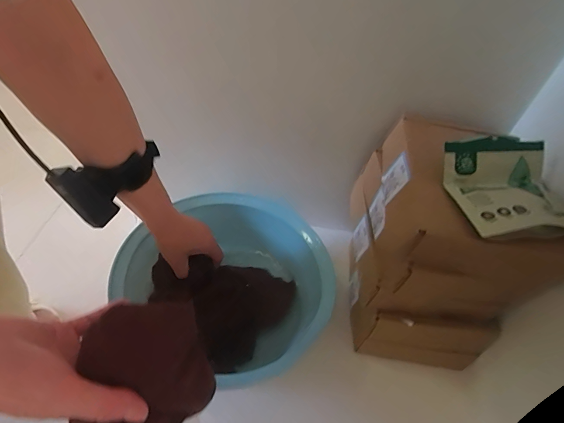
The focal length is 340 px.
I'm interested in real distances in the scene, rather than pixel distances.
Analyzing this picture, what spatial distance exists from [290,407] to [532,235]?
1.292ft

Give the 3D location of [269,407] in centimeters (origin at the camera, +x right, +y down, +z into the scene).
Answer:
(-2.0, 29.7, 51.4)

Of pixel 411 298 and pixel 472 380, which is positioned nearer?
pixel 411 298

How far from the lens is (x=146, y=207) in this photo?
386mm

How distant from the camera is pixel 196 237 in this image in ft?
1.472

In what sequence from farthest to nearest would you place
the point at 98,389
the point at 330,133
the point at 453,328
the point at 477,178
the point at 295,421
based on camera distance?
the point at 330,133 > the point at 295,421 > the point at 453,328 > the point at 477,178 > the point at 98,389

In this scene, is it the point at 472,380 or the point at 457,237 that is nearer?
the point at 457,237

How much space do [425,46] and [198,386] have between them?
40.2 centimetres

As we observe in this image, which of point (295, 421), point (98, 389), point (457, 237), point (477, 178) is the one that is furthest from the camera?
point (295, 421)

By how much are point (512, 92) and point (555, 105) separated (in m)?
0.052

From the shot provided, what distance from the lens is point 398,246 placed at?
0.379 meters

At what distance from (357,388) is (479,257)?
11.12 inches

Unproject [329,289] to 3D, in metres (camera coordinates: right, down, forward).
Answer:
(0.063, 0.104, 0.456)

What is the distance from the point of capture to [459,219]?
13.53 inches

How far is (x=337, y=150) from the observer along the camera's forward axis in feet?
2.291

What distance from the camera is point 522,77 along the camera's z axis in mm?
434

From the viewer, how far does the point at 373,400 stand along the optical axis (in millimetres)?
500

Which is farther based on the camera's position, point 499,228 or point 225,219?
point 225,219

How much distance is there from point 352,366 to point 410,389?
8.2 cm

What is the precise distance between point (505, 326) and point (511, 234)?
0.178 m

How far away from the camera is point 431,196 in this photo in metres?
0.362

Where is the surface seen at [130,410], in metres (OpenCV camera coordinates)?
(-0.100, 0.131, 0.218)

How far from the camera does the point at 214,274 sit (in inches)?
20.46
